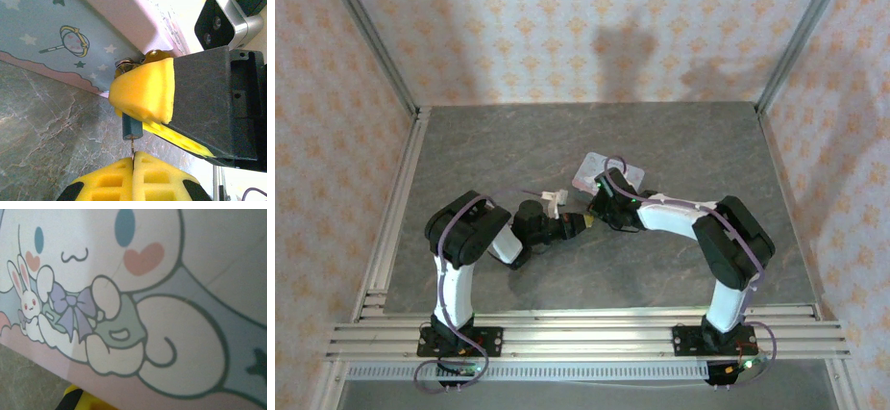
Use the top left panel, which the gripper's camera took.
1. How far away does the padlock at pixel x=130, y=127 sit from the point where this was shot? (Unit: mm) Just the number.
91
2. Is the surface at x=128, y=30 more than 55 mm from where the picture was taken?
Yes
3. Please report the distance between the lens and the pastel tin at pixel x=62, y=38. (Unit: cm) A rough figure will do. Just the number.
8
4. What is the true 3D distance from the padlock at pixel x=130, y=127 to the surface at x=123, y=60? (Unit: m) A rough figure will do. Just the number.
0.04
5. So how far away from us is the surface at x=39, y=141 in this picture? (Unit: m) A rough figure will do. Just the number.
0.09
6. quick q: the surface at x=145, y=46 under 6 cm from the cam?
No
